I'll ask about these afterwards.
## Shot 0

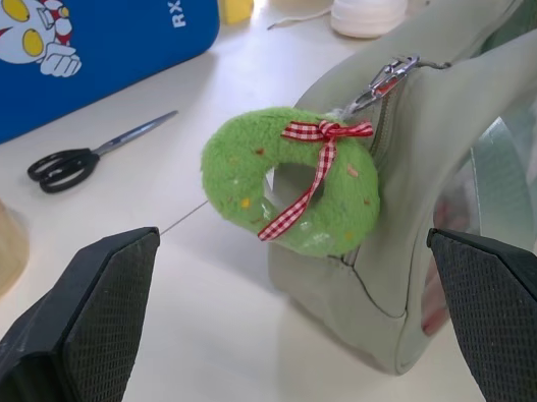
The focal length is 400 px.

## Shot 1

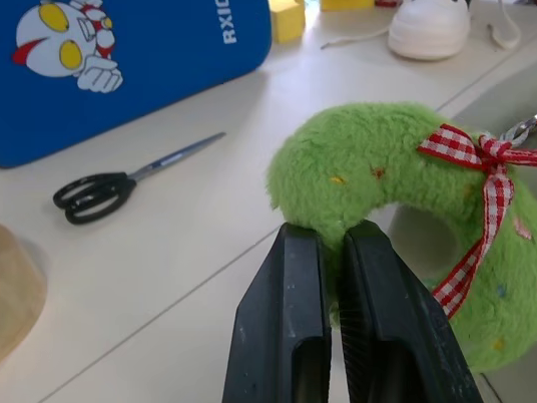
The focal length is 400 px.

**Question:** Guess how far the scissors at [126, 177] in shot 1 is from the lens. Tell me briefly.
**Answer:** Its depth is about 361 mm.

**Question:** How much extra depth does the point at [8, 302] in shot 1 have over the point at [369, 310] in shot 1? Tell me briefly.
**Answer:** by 184 mm

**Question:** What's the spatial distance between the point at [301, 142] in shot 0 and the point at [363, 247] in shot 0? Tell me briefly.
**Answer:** Looks like 58 mm.

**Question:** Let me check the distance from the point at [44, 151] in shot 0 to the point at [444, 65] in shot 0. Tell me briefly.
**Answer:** roughly 404 mm

